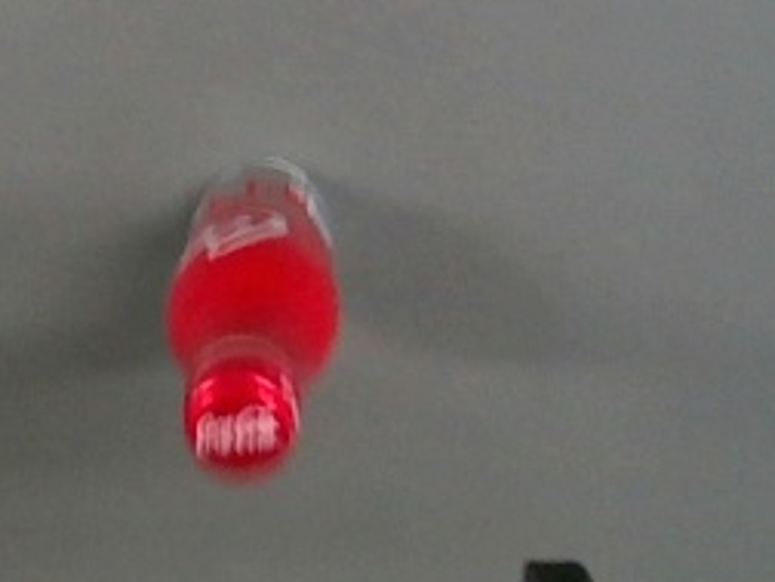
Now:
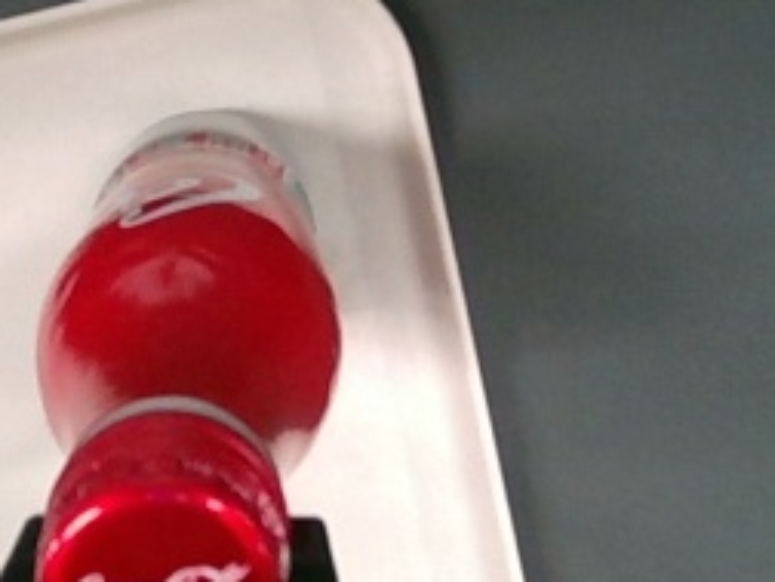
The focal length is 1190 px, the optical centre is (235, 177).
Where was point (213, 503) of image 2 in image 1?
moved
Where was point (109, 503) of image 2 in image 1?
moved
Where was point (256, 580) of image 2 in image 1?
moved
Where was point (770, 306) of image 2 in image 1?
out of view
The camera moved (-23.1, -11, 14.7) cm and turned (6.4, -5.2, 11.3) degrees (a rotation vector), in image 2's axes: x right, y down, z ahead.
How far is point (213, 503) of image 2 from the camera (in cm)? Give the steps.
Match in image 1: it moved, so can't triangulate
Depth ≈ 12.4 cm
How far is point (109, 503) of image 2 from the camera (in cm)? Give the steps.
Match in image 1: it moved, so can't triangulate
Depth ≈ 12.4 cm
